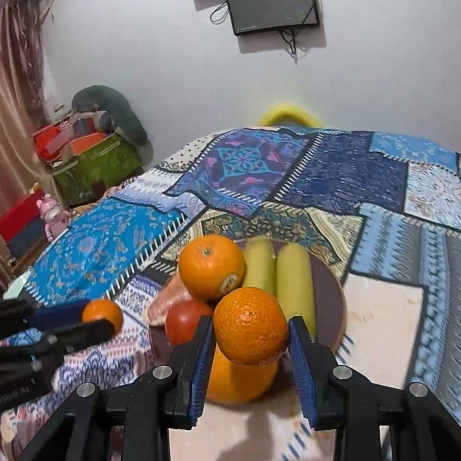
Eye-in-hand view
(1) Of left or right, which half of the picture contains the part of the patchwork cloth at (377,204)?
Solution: right
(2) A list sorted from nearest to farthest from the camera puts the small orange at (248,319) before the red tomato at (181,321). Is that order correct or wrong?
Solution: correct
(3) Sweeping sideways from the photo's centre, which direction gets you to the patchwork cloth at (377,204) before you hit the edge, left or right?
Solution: right
